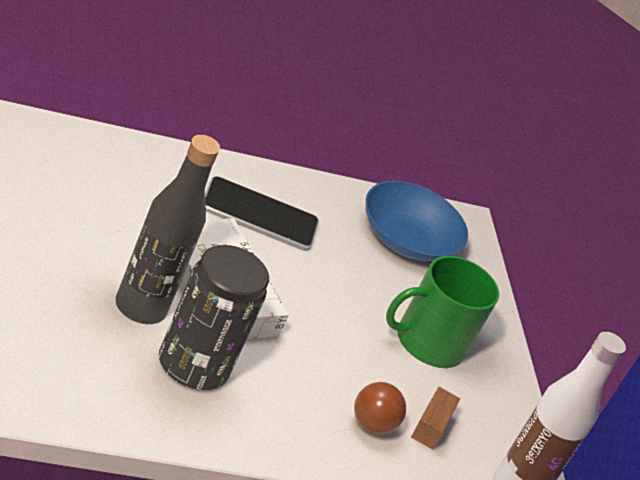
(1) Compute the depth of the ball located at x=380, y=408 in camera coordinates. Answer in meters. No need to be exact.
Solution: 1.8 metres from the camera.
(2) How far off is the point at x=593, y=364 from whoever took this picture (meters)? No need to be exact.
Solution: Maybe 1.7 metres.
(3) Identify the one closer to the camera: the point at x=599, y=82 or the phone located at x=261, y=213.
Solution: The phone located at x=261, y=213 is nearer the lens.
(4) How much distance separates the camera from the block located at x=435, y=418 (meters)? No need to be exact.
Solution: It's 1.8 metres away.
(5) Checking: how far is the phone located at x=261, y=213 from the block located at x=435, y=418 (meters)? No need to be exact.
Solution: 0.4 metres or so.
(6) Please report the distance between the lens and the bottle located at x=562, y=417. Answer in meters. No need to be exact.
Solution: About 1.7 metres.
